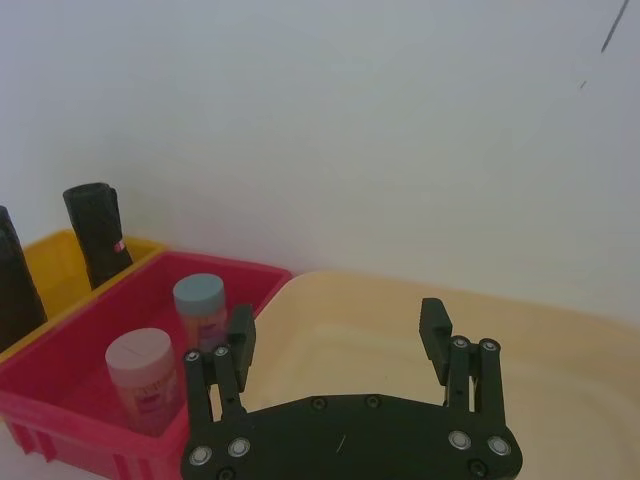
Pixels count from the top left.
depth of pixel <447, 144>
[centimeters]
34.7 cm.
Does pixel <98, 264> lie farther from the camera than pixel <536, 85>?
Yes.
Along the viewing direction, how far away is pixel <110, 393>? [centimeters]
37.5 cm.
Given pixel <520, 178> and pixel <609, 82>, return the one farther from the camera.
Pixel <520, 178>.
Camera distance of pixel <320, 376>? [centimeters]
39.8 cm.
